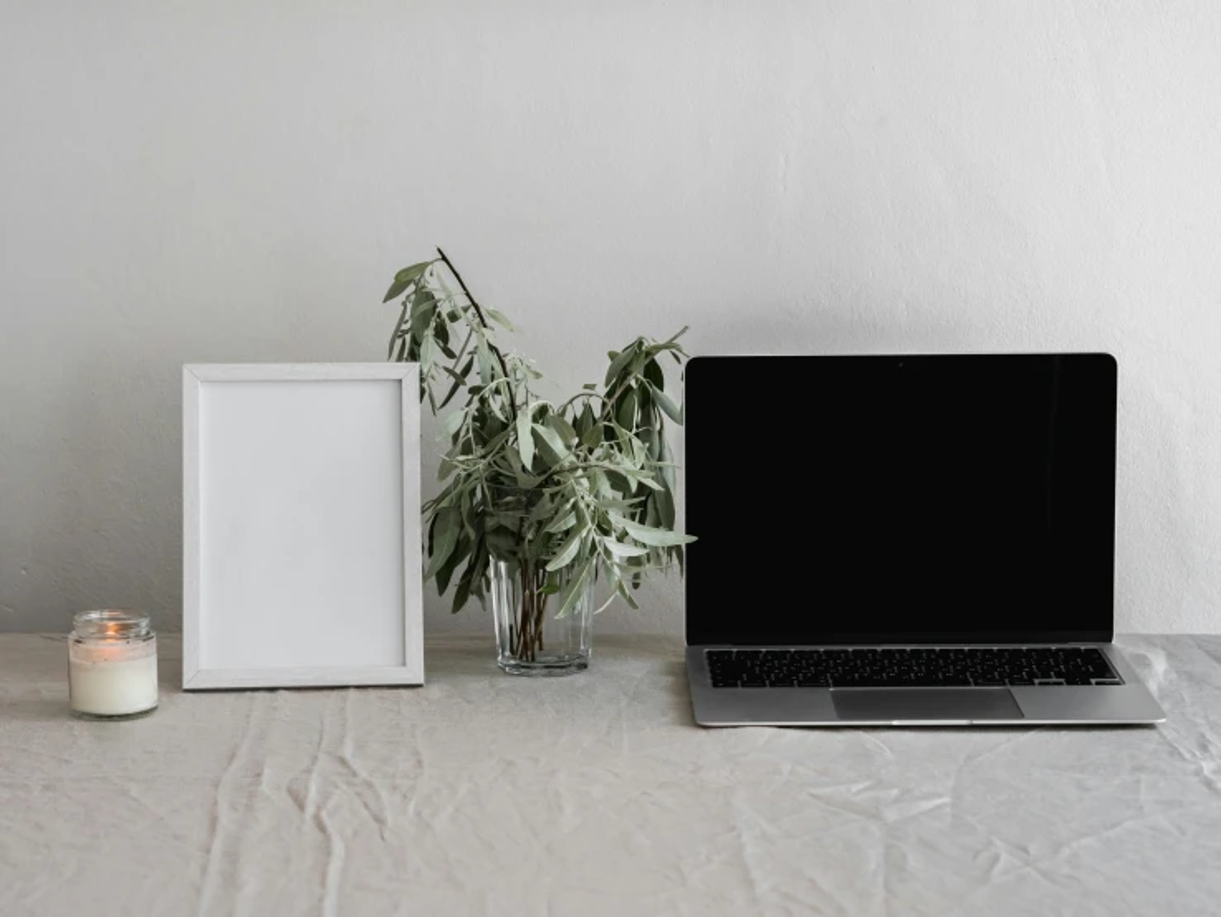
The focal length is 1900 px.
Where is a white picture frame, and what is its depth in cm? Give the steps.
Location: (301, 525)
Edge pixels: (301, 366), (301, 684)
Span in the image = 684 - 366 = 318 px
Actual span ≈ 22.0 cm
Depth = focal length × actual span / span in the image = 1900 × 22.0 / 318 = 131.4 cm
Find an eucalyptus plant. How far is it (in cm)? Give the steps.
Location: (536, 457)
Edge pixels: (411, 265), (636, 606)
Span in the image = √((636 - 411)² + (606 - 265)²) = 409 px
Actual span ≈ 28.5 cm
Depth = focal length × actual span / span in the image = 1900 × 28.5 / 409 = 132.4 cm
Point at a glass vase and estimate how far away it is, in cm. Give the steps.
Location: (538, 623)
Edge pixels: (492, 561), (578, 671)
Span in the image = √((578 - 492)² + (671 - 561)²) = 140 px
Actual span ≈ 9.8 cm
Depth = focal length × actual span / span in the image = 1900 × 9.8 / 140 = 133.0 cm
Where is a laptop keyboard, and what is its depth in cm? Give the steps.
Location: (912, 667)
Edge pixels: (710, 667), (1110, 667)
Span in the image = 1110 - 710 = 400 px
Actual span ≈ 27.5 cm
Depth = focal length × actual span / span in the image = 1900 × 27.5 / 400 = 130.6 cm
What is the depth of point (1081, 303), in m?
1.453
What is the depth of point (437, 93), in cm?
143.5
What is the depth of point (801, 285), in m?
1.455
